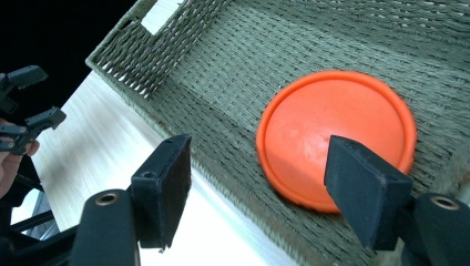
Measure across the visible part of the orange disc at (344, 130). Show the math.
Real size: about 15.1 cm
Edges: (266, 175), (400, 99)
Size in the image = sqrt((400 - 266)^2 + (175 - 99)^2) = 154 px
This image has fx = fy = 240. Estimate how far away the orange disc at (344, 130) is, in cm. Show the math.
Distance = focal length * real size / size in the image = 240 * 15.1 / 154 = 23.5 cm
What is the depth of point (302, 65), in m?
0.311
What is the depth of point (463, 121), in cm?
22.0
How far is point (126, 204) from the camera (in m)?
0.065
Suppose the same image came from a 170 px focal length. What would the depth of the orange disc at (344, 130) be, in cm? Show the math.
Distance = focal length * real size / size in the image = 170 * 15.1 / 154 = 16.7 cm
